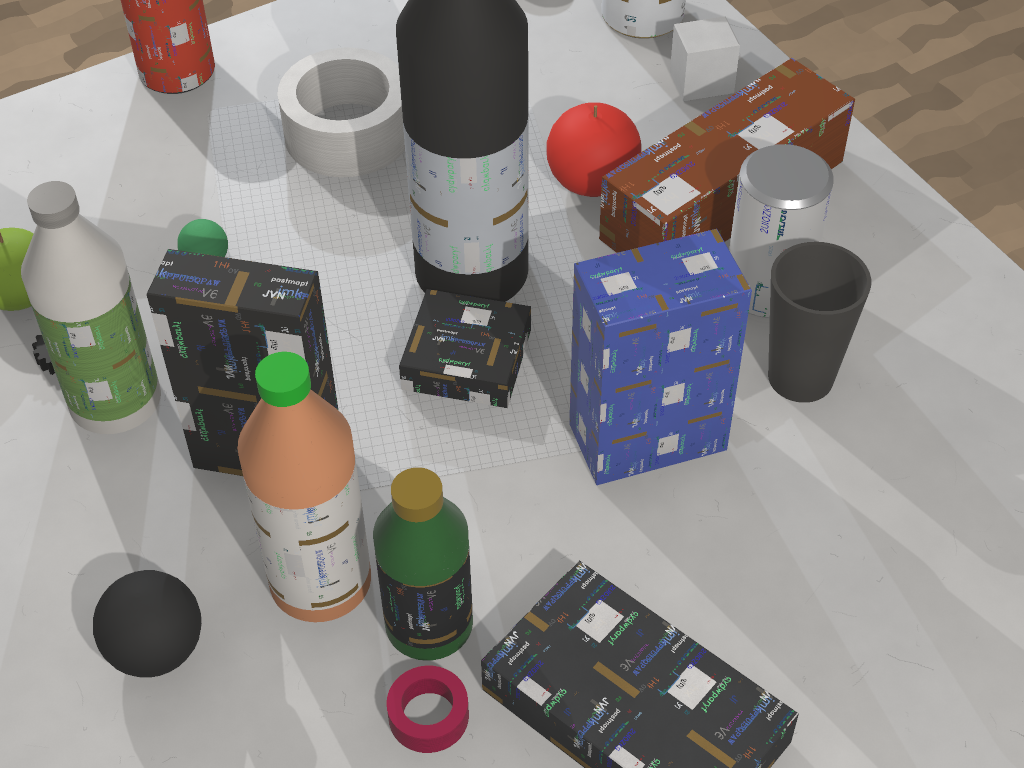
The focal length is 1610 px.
Measure the ball at (203,238) to the cup at (810,333), straight line. [meters]
0.5
From the camera's viewpoint, is pixel (302,373) closer in than pixel (838,166)?
Yes.
Can you tell how far the cup at (810,333) is from the camera? [meters]
1.1
How much distance separates the camera from the ball at (203,238)? [meters]
1.2
which is deeper pixel (615,653) or pixel (123,182)
pixel (123,182)
Distance of pixel (615,653) relative to pixel (663,84)? [meters]
0.6
How far does the camera sit from pixel (296,130)? [meters]
1.3
